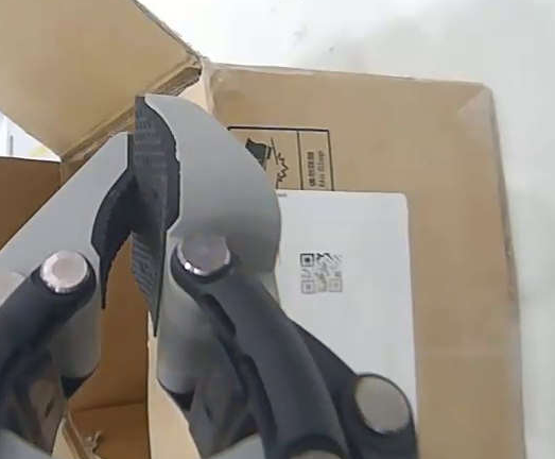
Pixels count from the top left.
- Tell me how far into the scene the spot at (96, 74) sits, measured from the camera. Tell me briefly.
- 0.214m from the camera.
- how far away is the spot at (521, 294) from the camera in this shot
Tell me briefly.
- The camera is 0.274m from the spot at (521, 294).
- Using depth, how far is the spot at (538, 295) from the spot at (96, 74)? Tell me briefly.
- approx 0.225m
